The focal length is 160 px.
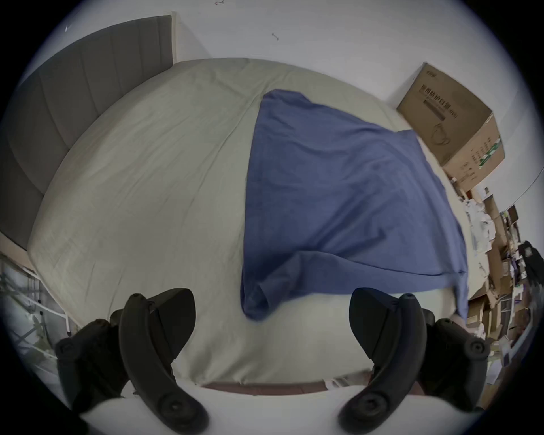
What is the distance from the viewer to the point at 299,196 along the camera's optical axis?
0.207 m

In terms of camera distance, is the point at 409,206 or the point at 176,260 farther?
the point at 409,206

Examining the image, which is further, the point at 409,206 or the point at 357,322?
the point at 409,206

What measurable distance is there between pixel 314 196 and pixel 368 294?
0.157 metres

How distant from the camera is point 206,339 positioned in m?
0.122

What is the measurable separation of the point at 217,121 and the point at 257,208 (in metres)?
0.200

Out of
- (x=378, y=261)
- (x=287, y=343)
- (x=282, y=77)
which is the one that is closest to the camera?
(x=287, y=343)

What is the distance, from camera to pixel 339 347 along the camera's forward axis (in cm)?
13.7

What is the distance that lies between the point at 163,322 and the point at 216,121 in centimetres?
31.4

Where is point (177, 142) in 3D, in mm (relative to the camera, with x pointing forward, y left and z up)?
(223, 160, 129)

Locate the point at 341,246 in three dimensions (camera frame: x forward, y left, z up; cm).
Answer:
(18.8, -8.7, -3.6)

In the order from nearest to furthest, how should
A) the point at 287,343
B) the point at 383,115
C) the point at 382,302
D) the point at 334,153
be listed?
the point at 382,302
the point at 287,343
the point at 334,153
the point at 383,115

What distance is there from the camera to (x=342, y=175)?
9.66 inches

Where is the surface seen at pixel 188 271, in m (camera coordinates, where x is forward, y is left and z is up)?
(0.148, 0.088, -0.056)

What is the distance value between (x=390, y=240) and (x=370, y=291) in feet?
0.602

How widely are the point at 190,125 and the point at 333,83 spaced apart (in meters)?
0.762

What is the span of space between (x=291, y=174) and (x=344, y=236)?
0.112 m

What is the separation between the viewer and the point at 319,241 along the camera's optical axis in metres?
0.187

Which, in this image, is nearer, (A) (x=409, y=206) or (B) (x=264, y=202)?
(B) (x=264, y=202)

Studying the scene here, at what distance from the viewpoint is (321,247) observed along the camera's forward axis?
0.184 m

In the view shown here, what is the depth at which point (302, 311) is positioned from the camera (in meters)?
0.153

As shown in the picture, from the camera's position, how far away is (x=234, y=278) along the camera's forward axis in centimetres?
15.4

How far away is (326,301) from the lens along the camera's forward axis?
0.161 metres
